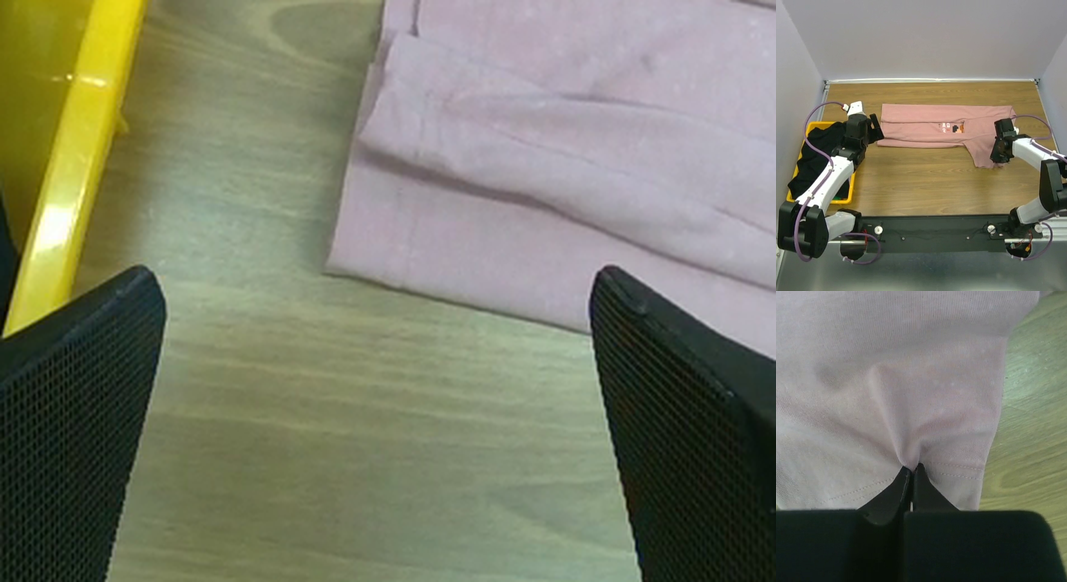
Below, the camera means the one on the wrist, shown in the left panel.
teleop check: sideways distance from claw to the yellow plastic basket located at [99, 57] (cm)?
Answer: Left by 7cm
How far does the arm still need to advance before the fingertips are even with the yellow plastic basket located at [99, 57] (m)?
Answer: 0.08m
